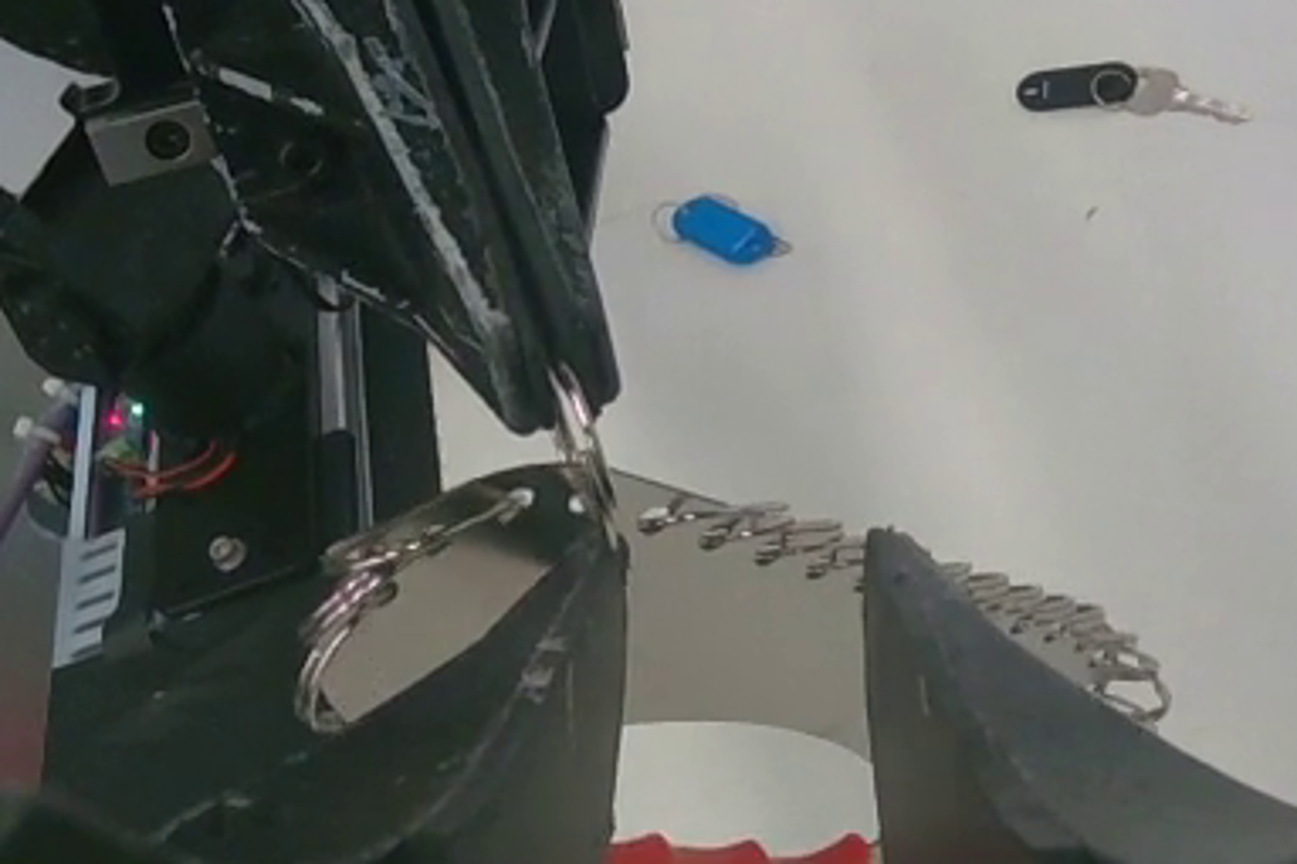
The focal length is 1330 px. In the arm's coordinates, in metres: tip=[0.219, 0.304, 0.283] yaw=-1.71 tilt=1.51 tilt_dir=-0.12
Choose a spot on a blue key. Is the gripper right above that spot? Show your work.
Blue key: at (709, 225)
Going straight down, the gripper lands at: (743, 570)
Offset right in the picture ≈ -0.081 m
Offset up in the picture ≈ 0.306 m
Picture right, in the arm's axes = (cos(yaw), sin(yaw)) = (cos(-1.71), sin(-1.71)) = (-0.139, -0.990)
Picture up, in the arm's axes = (-sin(yaw), cos(yaw)) = (0.990, -0.139)
Move = offset right × picture right + offset up × picture up = -0.081 × (-0.139, -0.990) + 0.306 × (0.990, -0.139) = (0.314, 0.038) m
Target = tip + move = (0.219, 0.304) + (0.314, 0.038) = (0.533, 0.342) m
Length of the move = √(0.314² + 0.038²) = 0.316 m
Lined up (within 0.02 m)? 0.316 ≥ 0.02, so no
